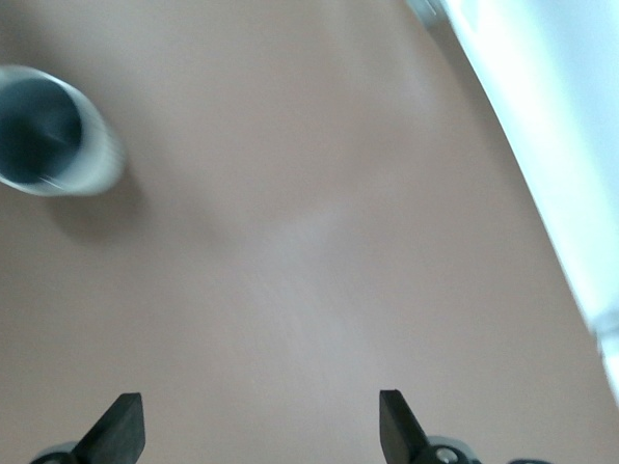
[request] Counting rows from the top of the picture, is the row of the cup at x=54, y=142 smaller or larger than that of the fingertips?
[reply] Smaller.
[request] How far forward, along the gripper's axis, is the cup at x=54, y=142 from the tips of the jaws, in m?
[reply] 0.215 meters.
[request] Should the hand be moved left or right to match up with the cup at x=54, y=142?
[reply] Left.
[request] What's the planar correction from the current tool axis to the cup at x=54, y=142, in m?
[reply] 0.199 meters to the left, 0.134 meters up.
